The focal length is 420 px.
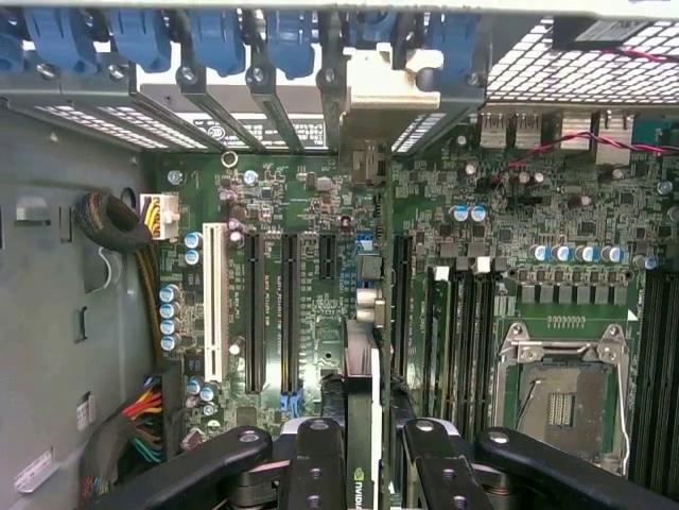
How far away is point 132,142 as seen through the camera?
19.9 centimetres

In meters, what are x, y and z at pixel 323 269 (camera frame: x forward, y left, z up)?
(0.227, 0.008, -0.005)

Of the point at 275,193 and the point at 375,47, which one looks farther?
the point at 275,193

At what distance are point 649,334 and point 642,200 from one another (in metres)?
0.076

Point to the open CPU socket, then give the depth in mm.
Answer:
(563, 394), 239 mm

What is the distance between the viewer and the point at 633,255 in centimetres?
23.2

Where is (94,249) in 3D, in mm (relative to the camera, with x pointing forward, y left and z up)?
(186, 109, 5)

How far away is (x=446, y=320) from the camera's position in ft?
0.767

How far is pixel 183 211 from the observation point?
0.230 metres

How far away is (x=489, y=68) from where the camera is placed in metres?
0.120

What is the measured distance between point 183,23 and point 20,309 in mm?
111

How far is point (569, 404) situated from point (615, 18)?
0.722 ft

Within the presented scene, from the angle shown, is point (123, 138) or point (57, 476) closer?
point (57, 476)

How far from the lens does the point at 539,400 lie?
0.783ft

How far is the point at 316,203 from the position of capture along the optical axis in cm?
23.0

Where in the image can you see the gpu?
(361, 395)

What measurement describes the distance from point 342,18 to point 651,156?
0.208 meters

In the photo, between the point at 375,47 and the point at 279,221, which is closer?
the point at 375,47

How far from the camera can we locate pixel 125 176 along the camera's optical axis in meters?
0.211
